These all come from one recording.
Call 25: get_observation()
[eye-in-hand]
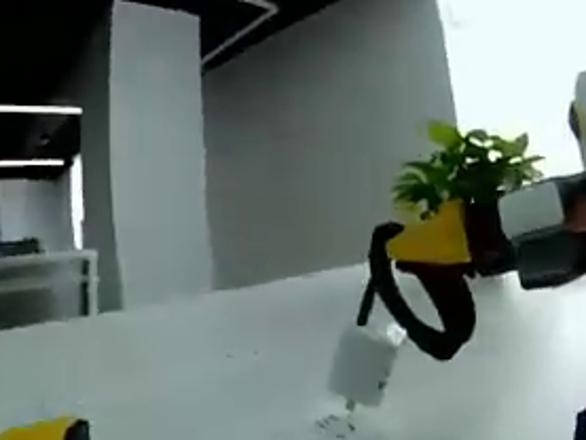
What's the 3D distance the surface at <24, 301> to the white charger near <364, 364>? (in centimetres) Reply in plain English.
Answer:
The white charger near <364, 364> lies at a distance from the surface at <24, 301> of about 147cm.
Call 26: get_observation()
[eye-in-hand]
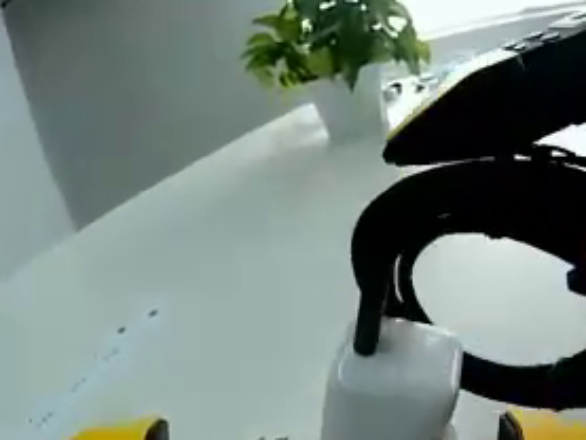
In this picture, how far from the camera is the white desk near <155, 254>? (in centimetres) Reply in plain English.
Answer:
The white desk near <155, 254> has a depth from the camera of 58cm.
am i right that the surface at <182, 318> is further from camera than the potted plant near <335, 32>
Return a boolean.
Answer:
False
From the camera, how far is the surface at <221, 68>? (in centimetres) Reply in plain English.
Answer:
The depth of the surface at <221, 68> is 242cm.
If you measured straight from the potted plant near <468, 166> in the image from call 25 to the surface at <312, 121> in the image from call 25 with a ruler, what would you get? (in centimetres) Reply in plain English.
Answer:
Measured point to point, the potted plant near <468, 166> in the image from call 25 and the surface at <312, 121> in the image from call 25 are 222cm apart.
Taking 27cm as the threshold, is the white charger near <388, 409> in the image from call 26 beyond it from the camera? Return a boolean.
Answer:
False
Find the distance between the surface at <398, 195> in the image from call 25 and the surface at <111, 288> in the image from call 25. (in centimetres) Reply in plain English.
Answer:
The direct distance between the surface at <398, 195> in the image from call 25 and the surface at <111, 288> in the image from call 25 works out to 229cm.
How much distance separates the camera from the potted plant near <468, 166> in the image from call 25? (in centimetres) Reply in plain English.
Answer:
The camera sees the potted plant near <468, 166> in the image from call 25 at a depth of 94cm.
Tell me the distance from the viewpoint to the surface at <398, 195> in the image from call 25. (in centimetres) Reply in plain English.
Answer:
The surface at <398, 195> in the image from call 25 has a depth from the camera of 110cm.
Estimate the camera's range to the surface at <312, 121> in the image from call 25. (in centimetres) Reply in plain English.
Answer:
The surface at <312, 121> in the image from call 25 appears at a camera distance of 307cm.
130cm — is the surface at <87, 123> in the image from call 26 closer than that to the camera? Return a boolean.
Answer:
False
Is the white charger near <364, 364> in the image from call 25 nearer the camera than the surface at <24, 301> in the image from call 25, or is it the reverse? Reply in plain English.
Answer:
Of the white charger near <364, 364> in the image from call 25 and the surface at <24, 301> in the image from call 25, the shallower in depth is the white charger near <364, 364> in the image from call 25.
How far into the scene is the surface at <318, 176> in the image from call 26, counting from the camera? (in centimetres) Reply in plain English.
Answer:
The surface at <318, 176> in the image from call 26 lies at roughly 66cm from the camera.
